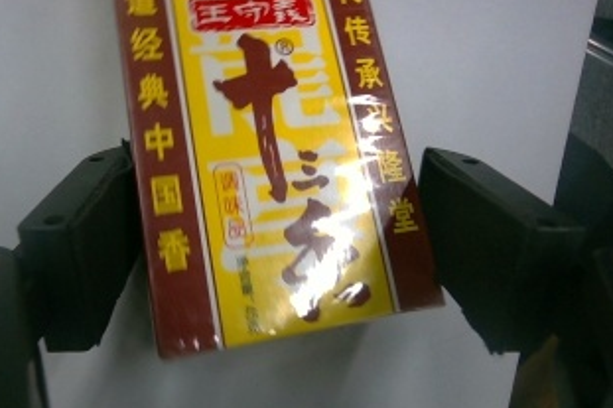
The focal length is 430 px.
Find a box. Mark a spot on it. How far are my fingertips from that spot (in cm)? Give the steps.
Where the fingertips would meet: pixel (269, 178), depth ~ 10.8 cm
Box: pixel (286, 231), depth ~ 8.5 cm
Forward = object depth - fingertip depth = 8.5 - 10.8 = -2.3 cm
Right of the fingertips ~ 0.3 cm
Down from the fingertips ~ 1.1 cm
Distance = sqrt(forward**2 + right**2 + down**2) = sqrt((-2.3)**2 + 0.3**2 + 1.1**2) = 2.6 cm
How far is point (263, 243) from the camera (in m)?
0.084
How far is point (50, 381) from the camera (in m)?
0.093
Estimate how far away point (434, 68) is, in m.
0.129
